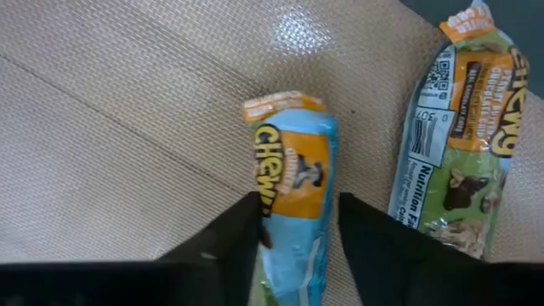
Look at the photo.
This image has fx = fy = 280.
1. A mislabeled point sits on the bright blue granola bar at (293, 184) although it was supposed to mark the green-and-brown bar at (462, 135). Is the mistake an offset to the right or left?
Left.
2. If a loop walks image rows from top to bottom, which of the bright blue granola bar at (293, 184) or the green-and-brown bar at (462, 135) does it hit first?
The green-and-brown bar.
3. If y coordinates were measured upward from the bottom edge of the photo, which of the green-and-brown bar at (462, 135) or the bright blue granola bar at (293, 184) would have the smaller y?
The bright blue granola bar.
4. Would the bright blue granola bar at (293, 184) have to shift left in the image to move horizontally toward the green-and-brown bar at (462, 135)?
No.
